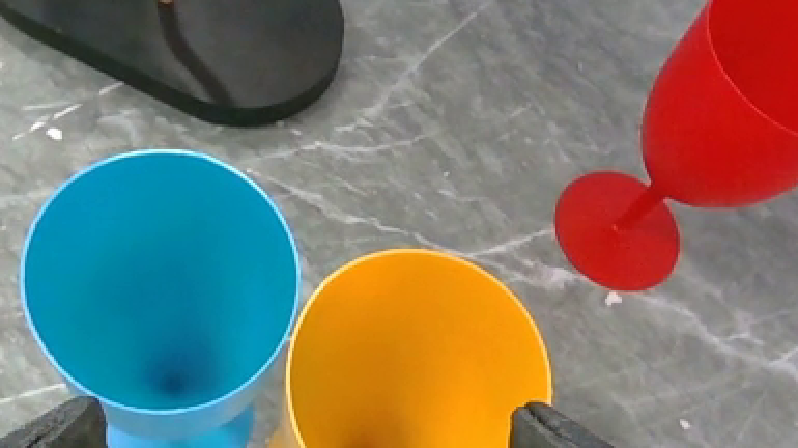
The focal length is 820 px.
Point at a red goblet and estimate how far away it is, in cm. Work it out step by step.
Position in the image: (786, 75)
Edges: (672, 54), (768, 197)
Size in the image = √((768 − 672)² + (197 − 54)²) = 172 px
Actual size ≈ 7.1 cm
Distance = focal length × actual size ÷ size in the image = 820 × 7.1 ÷ 172 = 33.8 cm
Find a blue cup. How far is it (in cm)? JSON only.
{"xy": [160, 272], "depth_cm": 30.7}
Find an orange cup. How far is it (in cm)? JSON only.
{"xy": [417, 353], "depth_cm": 30.5}
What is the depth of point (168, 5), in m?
0.452
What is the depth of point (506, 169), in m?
0.468
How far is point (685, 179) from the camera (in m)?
0.354
